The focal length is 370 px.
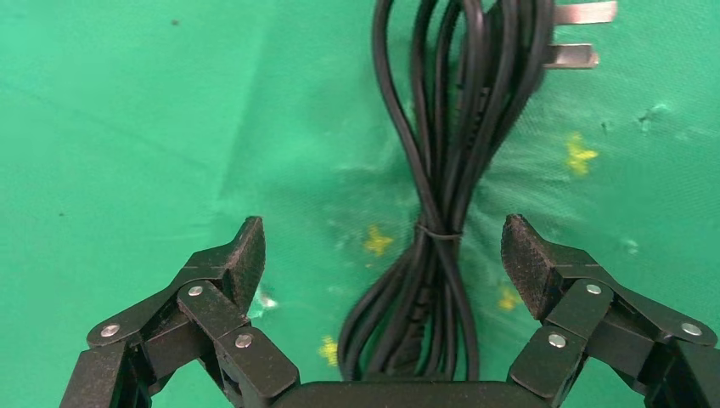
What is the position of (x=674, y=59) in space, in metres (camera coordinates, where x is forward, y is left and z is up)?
(0.144, -0.124, 0.059)

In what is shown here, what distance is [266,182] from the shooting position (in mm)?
188

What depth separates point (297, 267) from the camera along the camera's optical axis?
196mm

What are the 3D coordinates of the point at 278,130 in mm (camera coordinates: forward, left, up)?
(182, 41, 38)

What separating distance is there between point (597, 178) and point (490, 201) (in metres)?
0.045

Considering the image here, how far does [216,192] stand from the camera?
193 millimetres

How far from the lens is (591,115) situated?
0.506ft

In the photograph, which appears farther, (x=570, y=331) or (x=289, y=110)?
(x=289, y=110)

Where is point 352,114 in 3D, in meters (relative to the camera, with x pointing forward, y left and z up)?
(0.173, 0.004, 0.044)

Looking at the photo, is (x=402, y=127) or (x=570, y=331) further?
(x=402, y=127)

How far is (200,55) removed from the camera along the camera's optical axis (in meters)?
0.179

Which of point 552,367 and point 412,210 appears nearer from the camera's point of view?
point 552,367

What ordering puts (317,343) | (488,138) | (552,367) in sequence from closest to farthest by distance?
1. (552,367)
2. (488,138)
3. (317,343)

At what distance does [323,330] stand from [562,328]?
0.135 m

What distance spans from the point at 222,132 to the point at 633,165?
7.39 inches

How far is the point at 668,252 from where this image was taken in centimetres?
15.6

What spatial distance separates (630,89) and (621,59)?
1.2cm

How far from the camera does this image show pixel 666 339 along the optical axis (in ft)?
0.298

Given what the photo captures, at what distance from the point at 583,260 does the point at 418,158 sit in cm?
7.0

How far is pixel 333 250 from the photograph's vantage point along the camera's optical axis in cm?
19.0

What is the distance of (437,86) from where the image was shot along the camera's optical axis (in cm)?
15.2

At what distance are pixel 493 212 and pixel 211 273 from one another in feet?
0.407

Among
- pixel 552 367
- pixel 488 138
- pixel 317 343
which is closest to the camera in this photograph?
pixel 552 367
